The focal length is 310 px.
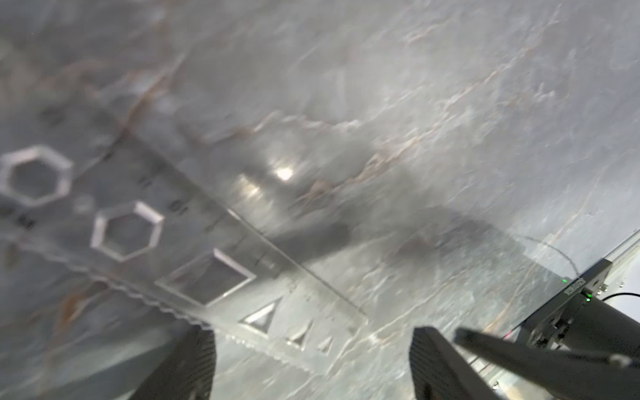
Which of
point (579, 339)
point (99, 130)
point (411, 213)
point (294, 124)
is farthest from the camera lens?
point (579, 339)

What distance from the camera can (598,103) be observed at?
193 millimetres

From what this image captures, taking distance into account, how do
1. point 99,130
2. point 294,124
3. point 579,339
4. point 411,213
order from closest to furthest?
1. point 99,130
2. point 294,124
3. point 411,213
4. point 579,339

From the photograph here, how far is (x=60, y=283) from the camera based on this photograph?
6.7 centimetres

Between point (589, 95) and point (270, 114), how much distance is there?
7.90 inches

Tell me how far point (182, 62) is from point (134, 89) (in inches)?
0.44

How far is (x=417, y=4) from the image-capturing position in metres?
0.088

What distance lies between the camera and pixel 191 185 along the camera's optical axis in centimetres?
7.4

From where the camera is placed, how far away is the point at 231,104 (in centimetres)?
7.1

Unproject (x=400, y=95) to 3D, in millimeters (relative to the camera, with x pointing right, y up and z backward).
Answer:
(26, 33, -99)

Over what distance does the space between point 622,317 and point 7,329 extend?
1.495 ft

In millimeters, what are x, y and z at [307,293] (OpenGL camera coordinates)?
(-5, -31, -116)

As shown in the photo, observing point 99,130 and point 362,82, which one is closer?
point 99,130

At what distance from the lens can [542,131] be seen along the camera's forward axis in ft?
0.545

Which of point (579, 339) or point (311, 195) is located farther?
point (579, 339)

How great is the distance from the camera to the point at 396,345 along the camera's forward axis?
0.572 feet

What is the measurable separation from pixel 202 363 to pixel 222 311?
1.5cm

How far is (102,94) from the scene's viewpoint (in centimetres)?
5.6

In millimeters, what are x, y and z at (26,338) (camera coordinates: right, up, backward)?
(-67, -29, -69)

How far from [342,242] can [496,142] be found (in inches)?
3.51

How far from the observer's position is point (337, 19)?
7.6cm

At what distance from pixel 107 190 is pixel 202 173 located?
2.0 centimetres

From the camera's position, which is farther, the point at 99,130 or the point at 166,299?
the point at 166,299
